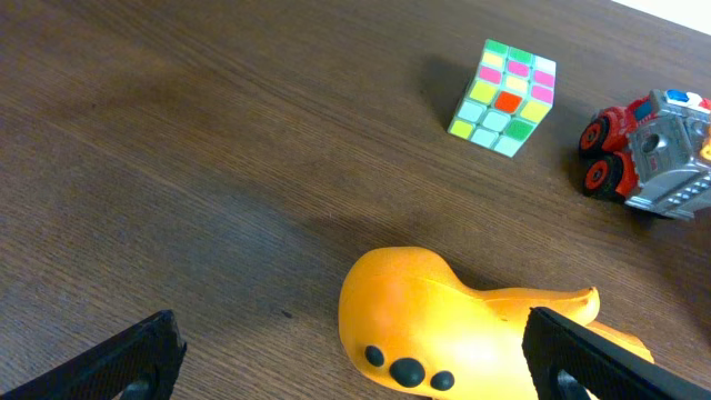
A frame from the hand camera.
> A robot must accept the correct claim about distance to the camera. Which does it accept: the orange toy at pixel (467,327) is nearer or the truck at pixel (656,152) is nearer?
the orange toy is nearer
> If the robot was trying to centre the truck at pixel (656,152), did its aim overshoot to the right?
no
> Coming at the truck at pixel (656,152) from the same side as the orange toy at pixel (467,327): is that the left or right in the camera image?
left
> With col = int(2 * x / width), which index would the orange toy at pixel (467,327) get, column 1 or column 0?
column 1
